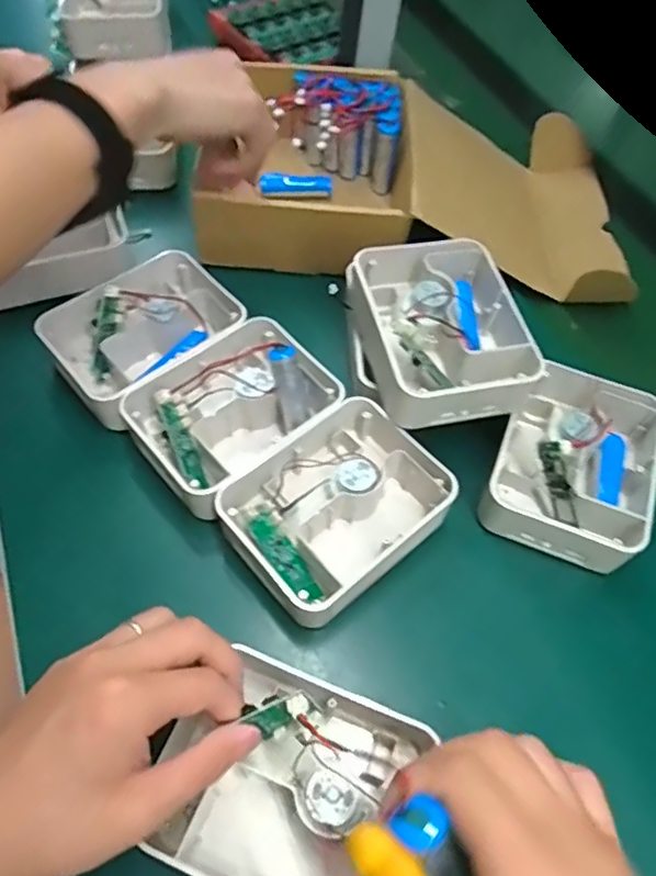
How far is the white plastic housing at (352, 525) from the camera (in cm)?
40.9
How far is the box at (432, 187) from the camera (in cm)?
58.4
